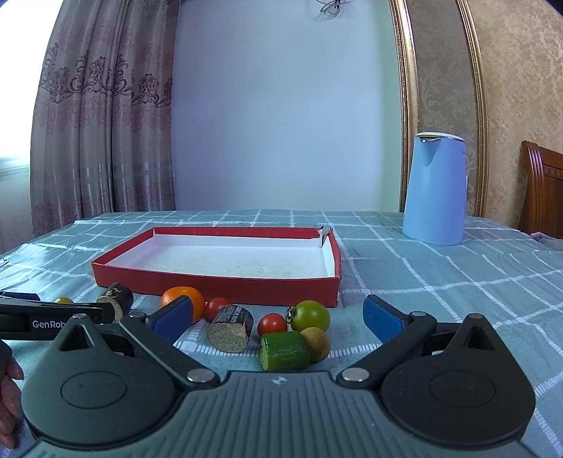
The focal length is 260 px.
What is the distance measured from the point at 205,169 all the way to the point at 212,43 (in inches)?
28.79

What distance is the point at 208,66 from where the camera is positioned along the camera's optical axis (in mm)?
1180

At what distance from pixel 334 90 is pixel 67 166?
3.944 ft

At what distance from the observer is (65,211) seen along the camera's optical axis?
82.0cm

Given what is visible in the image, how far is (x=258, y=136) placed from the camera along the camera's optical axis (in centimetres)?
121.6

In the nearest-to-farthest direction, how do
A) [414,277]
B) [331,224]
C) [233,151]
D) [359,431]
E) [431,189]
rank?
1. [359,431]
2. [414,277]
3. [431,189]
4. [331,224]
5. [233,151]

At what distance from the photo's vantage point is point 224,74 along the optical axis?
3.851ft

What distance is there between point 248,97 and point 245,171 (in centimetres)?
37.9

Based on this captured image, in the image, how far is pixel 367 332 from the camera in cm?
22.1

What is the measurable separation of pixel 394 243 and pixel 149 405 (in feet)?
1.62

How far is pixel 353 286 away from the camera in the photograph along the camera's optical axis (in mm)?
312

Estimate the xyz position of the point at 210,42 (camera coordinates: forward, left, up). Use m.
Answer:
(1.137, 0.373, 1.061)

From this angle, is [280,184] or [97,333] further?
[280,184]

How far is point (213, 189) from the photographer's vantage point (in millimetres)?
1354

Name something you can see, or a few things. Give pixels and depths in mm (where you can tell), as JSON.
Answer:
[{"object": "greenish tomato", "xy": [311, 316], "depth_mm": 213}, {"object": "small red tomato", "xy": [272, 324], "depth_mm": 207}, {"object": "blue kettle", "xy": [435, 190], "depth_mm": 454}, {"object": "orange", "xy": [197, 298]}]

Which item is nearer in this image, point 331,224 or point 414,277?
point 414,277

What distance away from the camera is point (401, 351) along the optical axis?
0.07 meters

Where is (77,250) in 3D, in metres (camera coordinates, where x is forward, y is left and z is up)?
(0.413, 0.401, -0.031)
